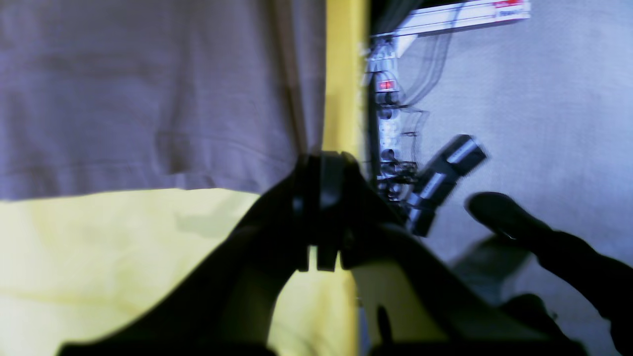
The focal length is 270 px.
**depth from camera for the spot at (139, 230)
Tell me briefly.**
Maybe 192 millimetres.

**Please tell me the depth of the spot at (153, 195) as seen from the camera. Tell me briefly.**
Roughly 187 millimetres from the viewpoint.

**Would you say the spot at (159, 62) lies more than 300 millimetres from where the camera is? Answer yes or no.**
no

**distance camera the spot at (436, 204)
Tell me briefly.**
About 962 millimetres from the camera.

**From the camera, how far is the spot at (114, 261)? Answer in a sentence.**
The camera is 196 millimetres from the spot at (114, 261).

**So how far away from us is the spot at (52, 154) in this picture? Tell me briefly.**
Somewhere near 183 millimetres.

